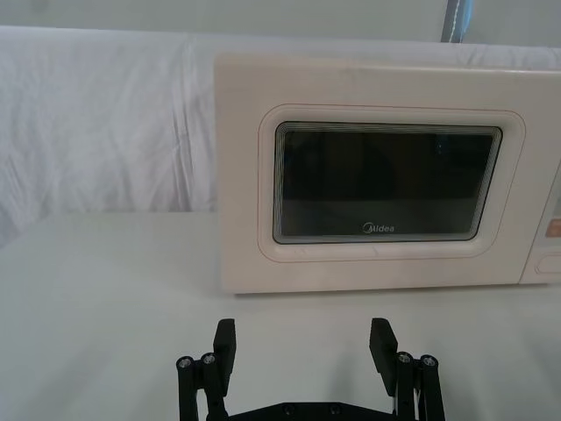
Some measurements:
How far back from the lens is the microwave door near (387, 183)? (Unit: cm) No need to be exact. About 35 centimeters
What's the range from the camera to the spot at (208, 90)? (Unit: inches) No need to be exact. About 25 inches
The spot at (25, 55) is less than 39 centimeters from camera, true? No
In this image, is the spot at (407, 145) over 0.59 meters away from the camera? No
